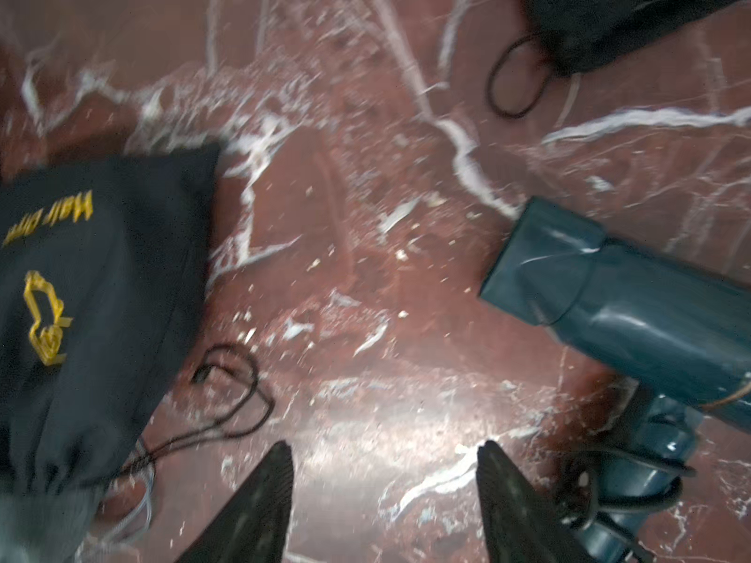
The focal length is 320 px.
What's the z-distance of the teal dryer at [671, 341] from the camera? (in cm) Answer: 15.1
Could you tell me how far to the left or right the teal dryer at [671, 341] is from the fingers? (in cm) Answer: right by 13.7
